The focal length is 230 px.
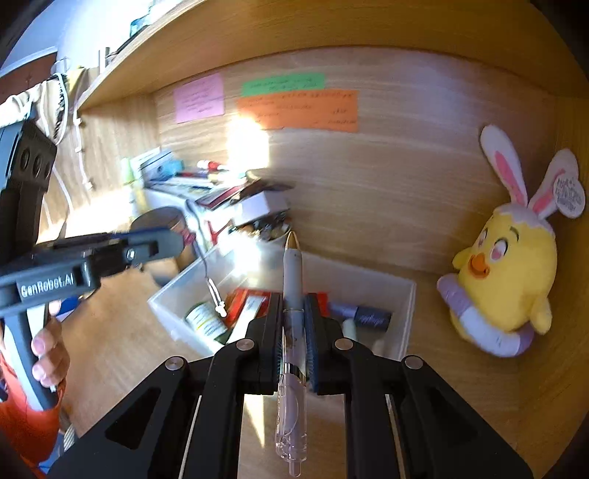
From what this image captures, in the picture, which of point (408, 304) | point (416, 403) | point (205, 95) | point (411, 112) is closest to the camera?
point (416, 403)

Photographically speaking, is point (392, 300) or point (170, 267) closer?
point (392, 300)

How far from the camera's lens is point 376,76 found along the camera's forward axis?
0.746ft

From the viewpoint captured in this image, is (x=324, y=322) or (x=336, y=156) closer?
(x=324, y=322)

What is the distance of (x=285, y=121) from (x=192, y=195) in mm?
186

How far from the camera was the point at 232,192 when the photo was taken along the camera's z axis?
0.368 metres

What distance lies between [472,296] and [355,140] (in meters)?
0.257

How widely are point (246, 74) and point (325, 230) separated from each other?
307mm

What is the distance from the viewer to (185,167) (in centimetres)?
47.0

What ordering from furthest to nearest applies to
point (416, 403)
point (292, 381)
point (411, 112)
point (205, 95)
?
point (205, 95) > point (411, 112) > point (292, 381) > point (416, 403)

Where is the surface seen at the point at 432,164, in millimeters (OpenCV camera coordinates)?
(198, -112, 258)

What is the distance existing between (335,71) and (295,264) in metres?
0.284

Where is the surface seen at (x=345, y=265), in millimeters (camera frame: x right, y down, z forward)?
(64, 24, 260)

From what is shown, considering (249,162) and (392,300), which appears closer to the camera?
(392,300)

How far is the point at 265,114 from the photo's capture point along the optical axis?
1.080ft

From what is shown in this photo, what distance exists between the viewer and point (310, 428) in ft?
0.552

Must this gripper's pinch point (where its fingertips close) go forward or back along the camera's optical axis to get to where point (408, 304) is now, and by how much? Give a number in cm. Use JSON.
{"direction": "forward", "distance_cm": 7.9}

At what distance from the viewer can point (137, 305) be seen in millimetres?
309

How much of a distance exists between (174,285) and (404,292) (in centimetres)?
26.8

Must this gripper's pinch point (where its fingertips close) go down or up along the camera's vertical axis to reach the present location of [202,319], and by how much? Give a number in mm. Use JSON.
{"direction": "down", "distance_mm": 45}

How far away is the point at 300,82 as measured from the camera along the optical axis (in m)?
0.277

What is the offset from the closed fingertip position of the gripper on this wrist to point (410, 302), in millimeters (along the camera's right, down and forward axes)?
(121, 23, 76)

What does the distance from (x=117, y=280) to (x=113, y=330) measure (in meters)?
0.135

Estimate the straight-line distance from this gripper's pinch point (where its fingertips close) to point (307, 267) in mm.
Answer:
159

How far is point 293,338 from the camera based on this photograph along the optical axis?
0.104 meters

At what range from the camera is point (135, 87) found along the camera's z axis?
282 millimetres

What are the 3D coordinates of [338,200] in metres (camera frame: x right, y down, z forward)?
(0.077, -0.072, 0.356)
